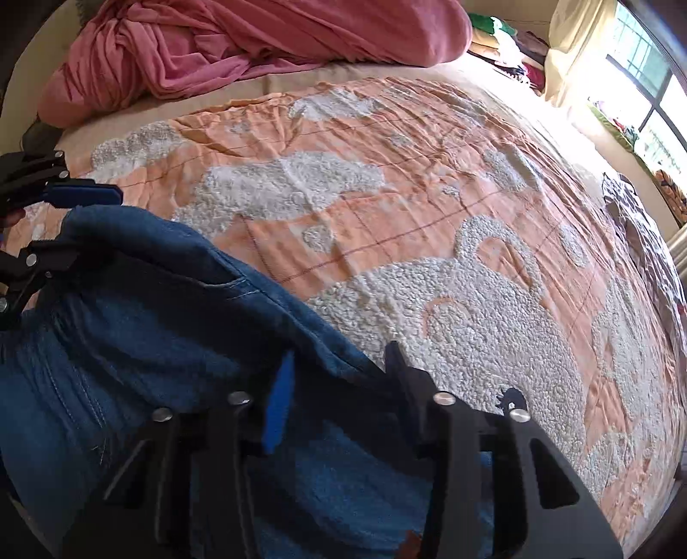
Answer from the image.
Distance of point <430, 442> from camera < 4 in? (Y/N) Y
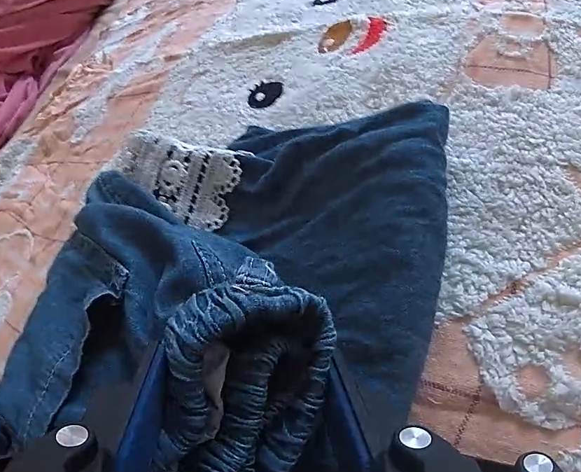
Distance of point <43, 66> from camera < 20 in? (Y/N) N
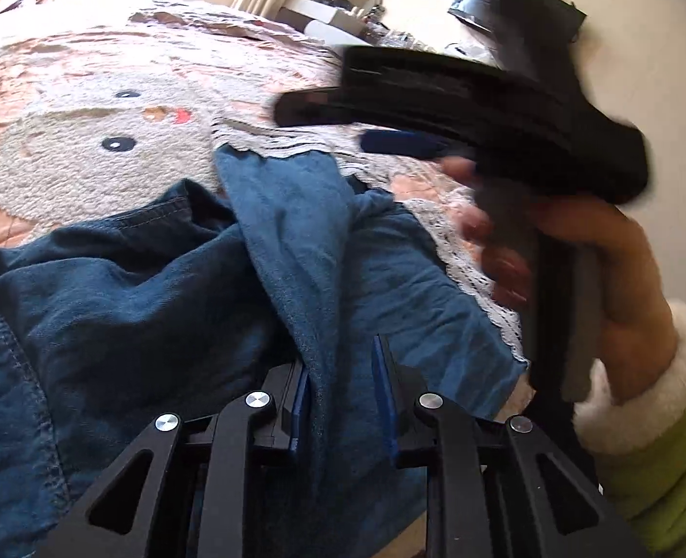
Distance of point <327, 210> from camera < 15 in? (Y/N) Y
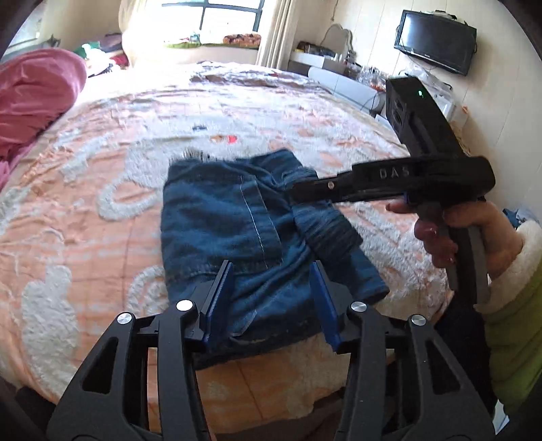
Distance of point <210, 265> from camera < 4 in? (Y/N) N
